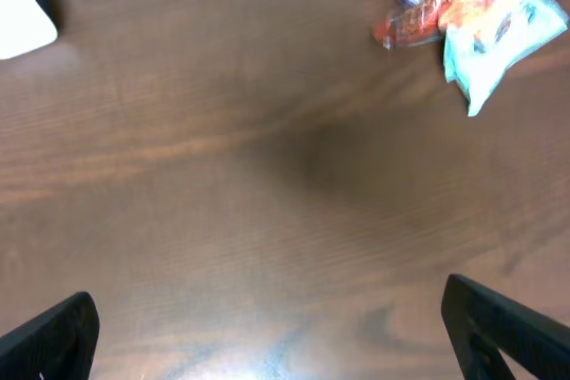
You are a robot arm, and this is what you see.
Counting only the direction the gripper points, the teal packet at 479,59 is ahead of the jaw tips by 0.260 m.
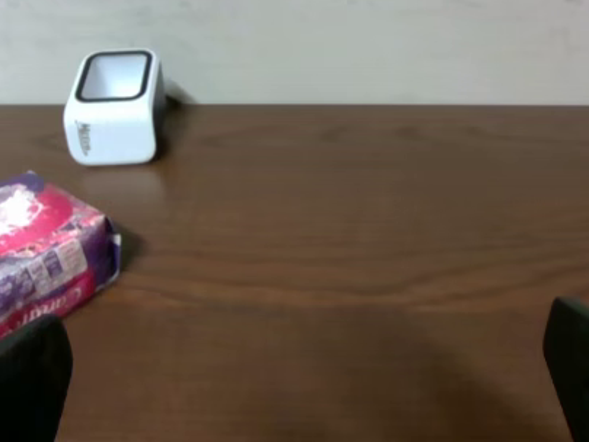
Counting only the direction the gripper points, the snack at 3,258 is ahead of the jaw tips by 0.161 m.
